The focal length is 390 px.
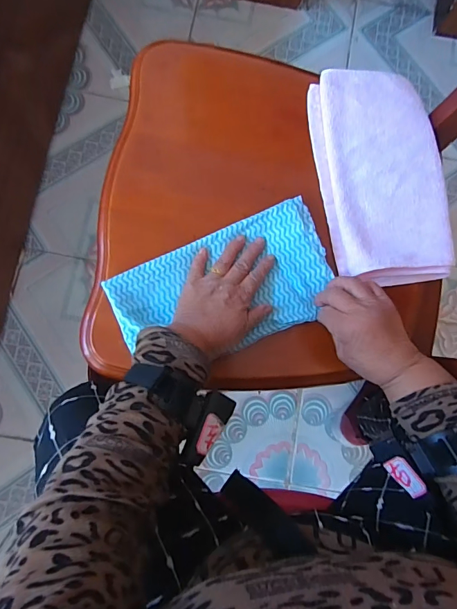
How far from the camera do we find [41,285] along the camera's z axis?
2.825ft

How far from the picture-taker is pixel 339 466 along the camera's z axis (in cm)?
83.4

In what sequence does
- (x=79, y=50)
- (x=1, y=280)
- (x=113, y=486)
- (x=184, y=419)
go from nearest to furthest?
1. (x=113, y=486)
2. (x=184, y=419)
3. (x=1, y=280)
4. (x=79, y=50)

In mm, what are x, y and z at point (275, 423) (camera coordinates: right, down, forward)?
(99, 251, 849)

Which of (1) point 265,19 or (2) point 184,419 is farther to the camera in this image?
(1) point 265,19

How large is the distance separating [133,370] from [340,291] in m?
0.226

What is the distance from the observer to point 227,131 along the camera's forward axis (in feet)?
1.580

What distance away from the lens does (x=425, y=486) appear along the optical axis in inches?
14.74

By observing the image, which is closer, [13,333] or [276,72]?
[276,72]

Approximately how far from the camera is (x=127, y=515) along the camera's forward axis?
0.289 meters

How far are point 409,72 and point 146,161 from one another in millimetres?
839

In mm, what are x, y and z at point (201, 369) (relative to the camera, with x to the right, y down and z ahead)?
(-25, 59, 364)

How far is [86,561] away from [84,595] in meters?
0.019

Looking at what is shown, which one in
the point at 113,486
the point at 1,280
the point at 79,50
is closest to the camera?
the point at 113,486

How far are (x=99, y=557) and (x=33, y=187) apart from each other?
0.808 meters

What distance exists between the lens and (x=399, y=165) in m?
0.479

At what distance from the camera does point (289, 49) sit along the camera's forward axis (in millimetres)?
954

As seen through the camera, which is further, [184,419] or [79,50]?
[79,50]

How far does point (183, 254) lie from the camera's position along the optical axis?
45.6 centimetres

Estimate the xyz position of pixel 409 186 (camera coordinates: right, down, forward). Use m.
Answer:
(0.221, -0.146, 0.477)

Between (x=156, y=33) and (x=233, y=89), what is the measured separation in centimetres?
61.6

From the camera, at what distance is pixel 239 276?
0.440m

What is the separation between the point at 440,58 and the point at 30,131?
3.278 ft
